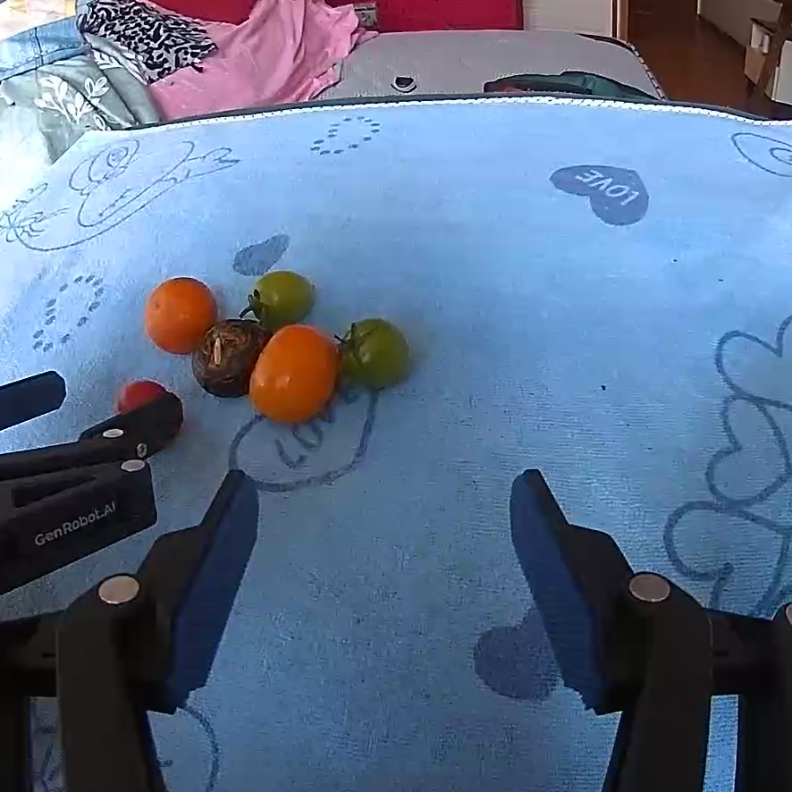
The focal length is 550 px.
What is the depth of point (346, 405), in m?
0.239
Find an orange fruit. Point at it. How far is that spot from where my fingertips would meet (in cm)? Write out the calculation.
Where the fingertips would meet: pixel (383, 496), depth ≈ 12.9 cm
Orange fruit: pixel (293, 377), depth ≈ 21.9 cm
Forward = object depth - fingertip depth = 21.9 - 12.9 = 9.0 cm
Right of the fingertips ≈ -3.5 cm
Down from the fingertips ≈ -2.4 cm
Total distance = √(forward² + right² + down²) = √(9.0² + (-3.5)² + (-2.4)²) = 10.0 cm
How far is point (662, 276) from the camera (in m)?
0.261
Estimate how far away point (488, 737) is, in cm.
13.9
